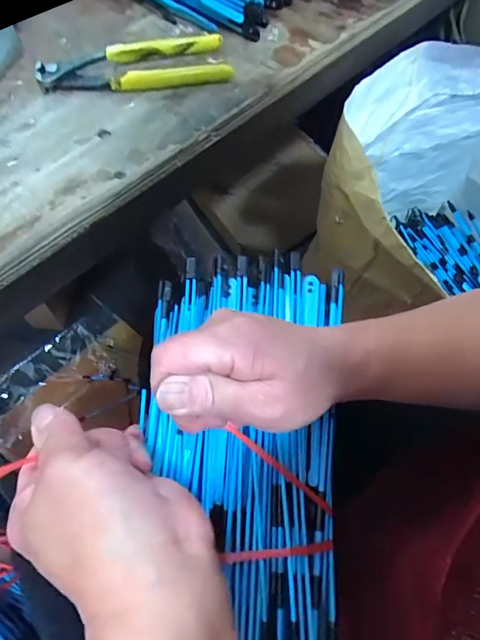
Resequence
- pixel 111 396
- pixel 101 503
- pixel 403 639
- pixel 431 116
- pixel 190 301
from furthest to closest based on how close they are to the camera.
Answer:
pixel 111 396 → pixel 431 116 → pixel 190 301 → pixel 403 639 → pixel 101 503

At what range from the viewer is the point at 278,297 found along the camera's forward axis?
0.946 feet

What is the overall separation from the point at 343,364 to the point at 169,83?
0.953 ft

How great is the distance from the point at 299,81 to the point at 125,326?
903 mm

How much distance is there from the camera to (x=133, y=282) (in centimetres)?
119.1

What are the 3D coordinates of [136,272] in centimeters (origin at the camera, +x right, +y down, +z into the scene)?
(-30.2, -14.0, 117.5)

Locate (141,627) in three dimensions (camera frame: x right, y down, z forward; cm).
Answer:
(-3.3, 10.2, 13.4)

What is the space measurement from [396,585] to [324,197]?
1.179ft

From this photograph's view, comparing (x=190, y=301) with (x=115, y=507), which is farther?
(x=190, y=301)

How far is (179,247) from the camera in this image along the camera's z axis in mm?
1059

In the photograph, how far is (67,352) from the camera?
3.638ft

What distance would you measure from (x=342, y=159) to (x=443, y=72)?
20.5 cm

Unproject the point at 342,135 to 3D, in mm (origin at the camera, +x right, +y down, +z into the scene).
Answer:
(98, -177, 386)

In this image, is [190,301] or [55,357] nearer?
[190,301]

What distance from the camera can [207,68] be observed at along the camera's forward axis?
347 mm

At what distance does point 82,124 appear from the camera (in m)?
0.333

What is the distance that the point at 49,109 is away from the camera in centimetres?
34.3

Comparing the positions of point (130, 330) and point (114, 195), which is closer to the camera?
point (114, 195)

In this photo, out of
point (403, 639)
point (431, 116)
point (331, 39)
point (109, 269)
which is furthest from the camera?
point (109, 269)

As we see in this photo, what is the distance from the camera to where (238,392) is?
0.181 meters

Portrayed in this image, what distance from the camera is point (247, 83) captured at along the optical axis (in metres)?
0.356

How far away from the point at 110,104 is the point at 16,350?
1004mm

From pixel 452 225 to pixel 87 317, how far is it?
0.932 metres
